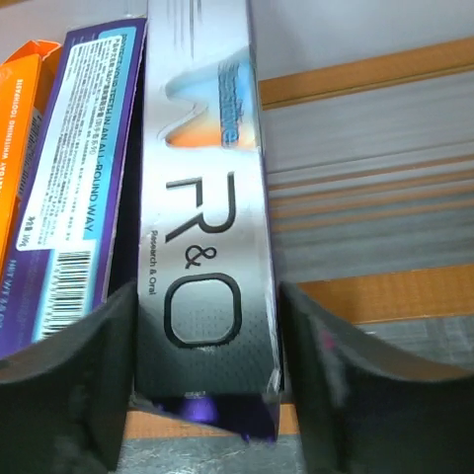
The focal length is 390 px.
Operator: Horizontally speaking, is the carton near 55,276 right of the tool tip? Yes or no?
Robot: No.
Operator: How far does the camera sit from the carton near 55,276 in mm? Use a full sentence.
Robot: In this image, the depth of the carton near 55,276 is roughly 146 millimetres.
